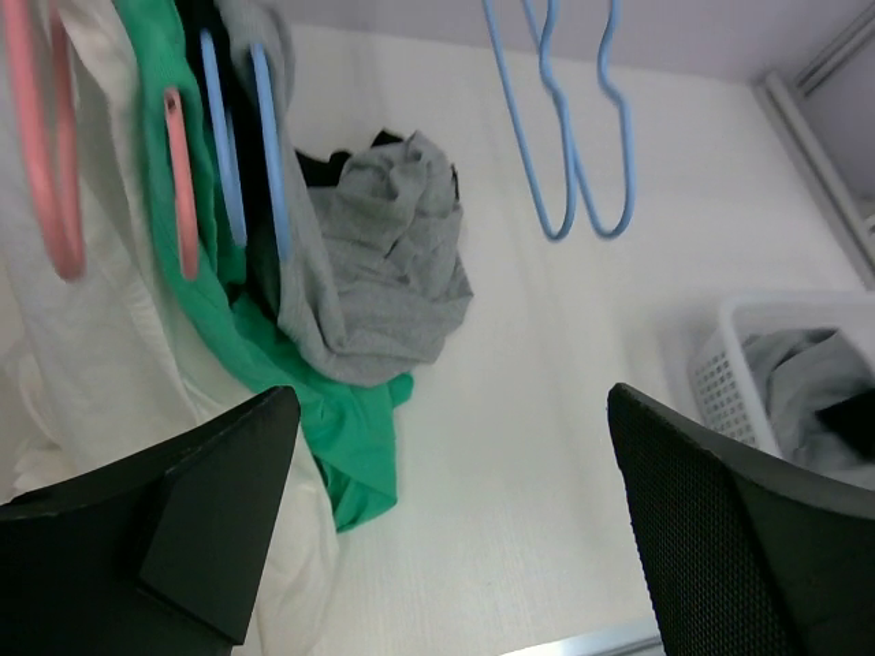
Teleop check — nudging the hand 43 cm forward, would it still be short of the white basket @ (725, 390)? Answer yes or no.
No
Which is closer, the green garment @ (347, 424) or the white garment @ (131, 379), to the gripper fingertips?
The white garment
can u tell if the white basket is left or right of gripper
Right
